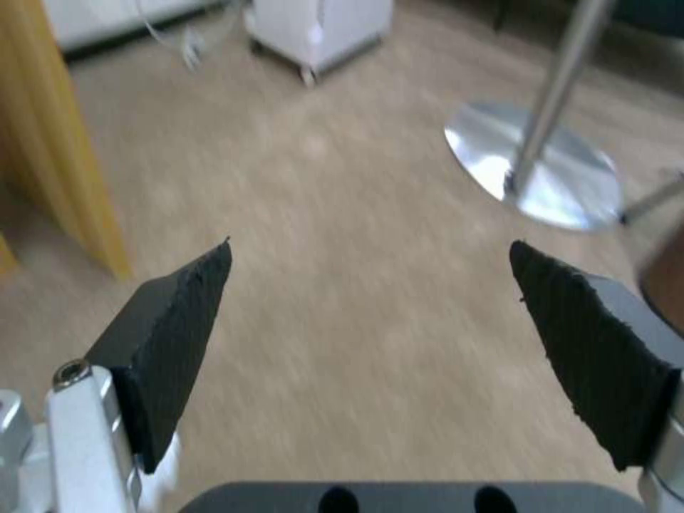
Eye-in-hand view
The offset in depth of the spot at pixel column 13, row 187 relative to the spot at pixel column 94, row 311 is five inches.
The direct distance between the spot at pixel column 371, row 202 and the carpet located at column 343, row 235 works out to five inches.
In camera coordinates, the carpet located at column 343, row 235 has a depth of thirty-one inches.
From where the picture was taken, the spot at pixel column 437, row 364 is about twenty-four inches away.
Of the spot at pixel column 266, row 236 and the spot at pixel column 371, row 202, the one in front from the camera's view is the spot at pixel column 266, row 236.
